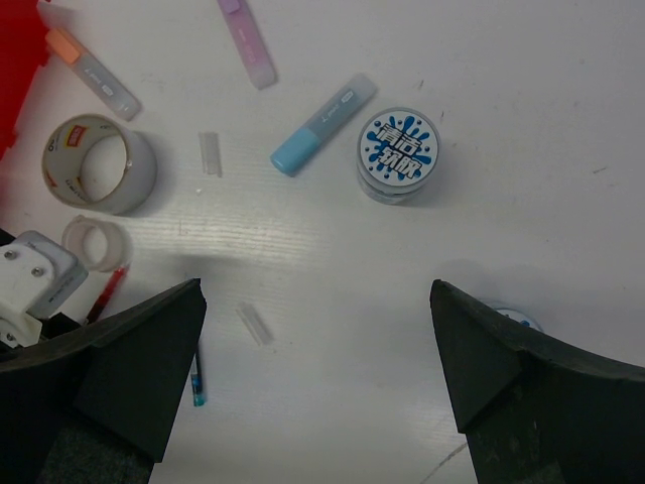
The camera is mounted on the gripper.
Estimate the blue pen at (298,148)'s real width, not how big it looks in the image. Give it in millimetres.
24 mm
How long is the blue pen at (298,148) from one end to the other, in millimetres?
119 mm
